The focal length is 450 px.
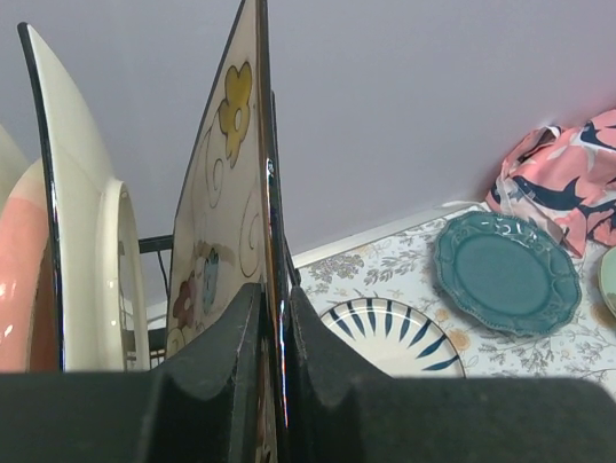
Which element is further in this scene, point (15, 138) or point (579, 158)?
point (579, 158)

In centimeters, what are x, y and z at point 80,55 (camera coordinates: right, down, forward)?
(-16.5, -12.8, 31.6)

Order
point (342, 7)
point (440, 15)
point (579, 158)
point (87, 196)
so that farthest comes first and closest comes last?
point (579, 158) → point (440, 15) → point (342, 7) → point (87, 196)

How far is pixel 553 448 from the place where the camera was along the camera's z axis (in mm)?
31

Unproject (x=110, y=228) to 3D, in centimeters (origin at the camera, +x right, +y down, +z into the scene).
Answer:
(-7.7, -0.1, 17.0)

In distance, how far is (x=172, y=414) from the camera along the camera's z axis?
0.132ft

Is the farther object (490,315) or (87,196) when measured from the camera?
(490,315)

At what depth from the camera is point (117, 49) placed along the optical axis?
0.327 meters

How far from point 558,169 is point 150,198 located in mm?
593

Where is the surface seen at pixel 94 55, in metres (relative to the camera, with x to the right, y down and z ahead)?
(-0.157, -0.130, 0.322)

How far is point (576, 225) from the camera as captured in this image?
27.28 inches

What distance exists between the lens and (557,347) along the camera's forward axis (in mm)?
607

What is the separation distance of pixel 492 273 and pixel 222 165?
566mm

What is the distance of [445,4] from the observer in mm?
444

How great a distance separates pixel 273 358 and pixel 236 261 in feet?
0.198

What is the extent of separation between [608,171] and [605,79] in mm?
139

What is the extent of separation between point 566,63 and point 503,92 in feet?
0.327

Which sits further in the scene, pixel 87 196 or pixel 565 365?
pixel 565 365

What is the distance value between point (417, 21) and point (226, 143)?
1.117ft

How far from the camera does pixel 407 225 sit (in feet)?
2.317

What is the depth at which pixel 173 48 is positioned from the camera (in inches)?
13.67

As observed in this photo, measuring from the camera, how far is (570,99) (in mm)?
692

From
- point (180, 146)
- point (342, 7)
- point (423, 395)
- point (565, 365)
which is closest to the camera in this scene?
point (423, 395)
